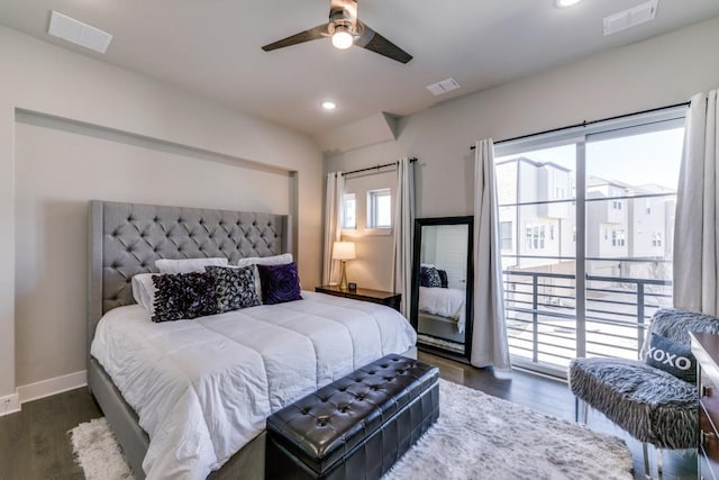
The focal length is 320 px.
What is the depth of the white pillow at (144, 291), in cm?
263.2
